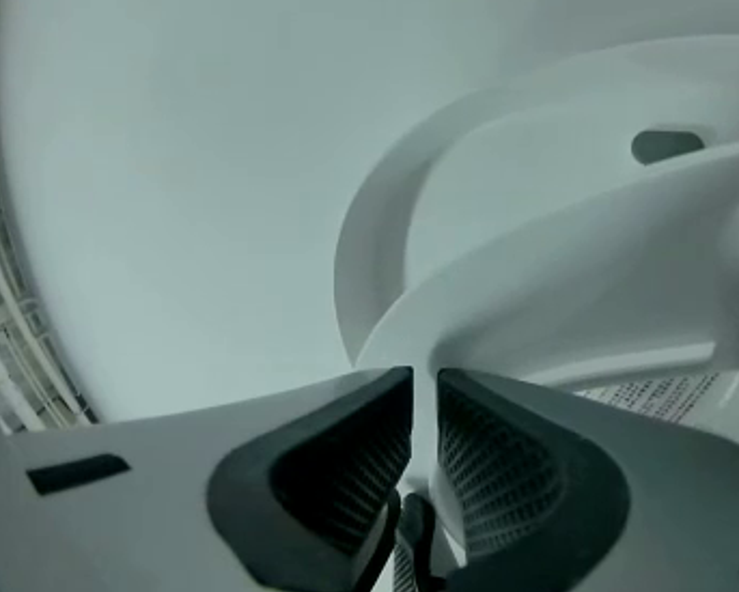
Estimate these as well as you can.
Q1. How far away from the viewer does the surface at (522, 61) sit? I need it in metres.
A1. 0.142 m, roughly.

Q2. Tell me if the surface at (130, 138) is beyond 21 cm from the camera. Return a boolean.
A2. True

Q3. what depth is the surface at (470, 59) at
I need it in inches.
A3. The camera is 6.2 in from the surface at (470, 59).

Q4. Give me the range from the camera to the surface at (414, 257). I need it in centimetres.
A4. Estimated at 24.0 cm.

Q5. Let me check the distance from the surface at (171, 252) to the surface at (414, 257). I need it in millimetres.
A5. Roughly 346 mm in a straight line.

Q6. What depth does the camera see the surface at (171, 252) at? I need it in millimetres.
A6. Roughly 414 mm from the viewpoint.

